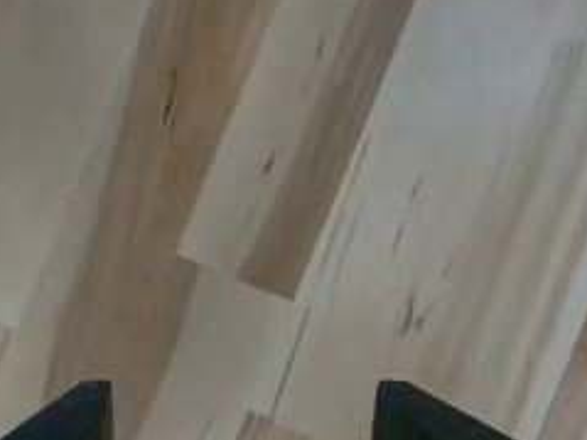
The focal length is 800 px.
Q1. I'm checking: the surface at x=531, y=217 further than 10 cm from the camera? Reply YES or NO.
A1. YES

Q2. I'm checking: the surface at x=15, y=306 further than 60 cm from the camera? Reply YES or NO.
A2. NO

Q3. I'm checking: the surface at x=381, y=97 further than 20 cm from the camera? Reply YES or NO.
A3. YES

